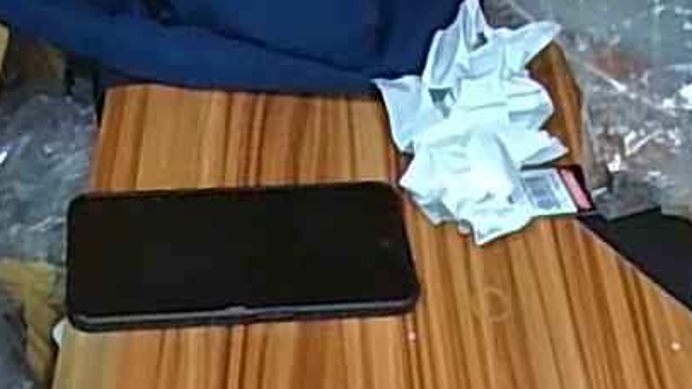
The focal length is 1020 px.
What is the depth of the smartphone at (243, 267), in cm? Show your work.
Edge pixels: (64, 265), (411, 247)
True span parallel to the image plane ~ 17.3 cm
Span in pixels = sqrt((411 - 64)**2 + (265 - 247)**2) = 347 px
Depth = focal length * true span / span in pixels = 1020 * 17.3 / 347 = 50.9 cm
